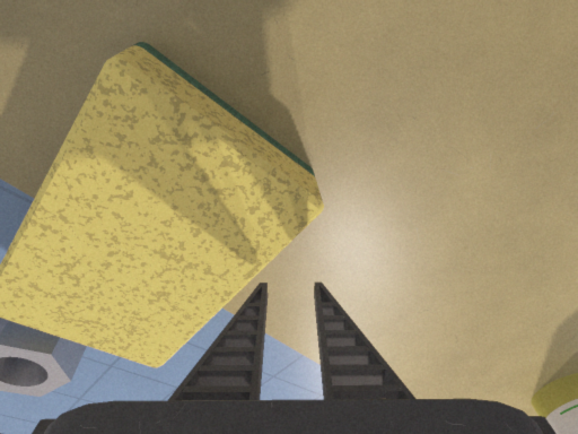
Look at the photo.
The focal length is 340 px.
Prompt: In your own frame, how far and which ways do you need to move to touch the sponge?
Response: It's 43 mm left, 28 mm up and 1 mm forward.

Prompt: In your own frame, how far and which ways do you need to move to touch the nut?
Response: It's 111 mm left, 45 mm down and 14 mm forward.

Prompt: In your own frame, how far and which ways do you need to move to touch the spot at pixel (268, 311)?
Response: It's 11 mm left, 48 mm down and 42 mm forward.

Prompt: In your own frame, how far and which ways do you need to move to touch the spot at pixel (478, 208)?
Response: It's 82 mm right, 11 mm up and 41 mm forward.

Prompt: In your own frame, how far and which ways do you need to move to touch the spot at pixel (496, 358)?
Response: It's 134 mm right, 108 mm down and 62 mm forward.

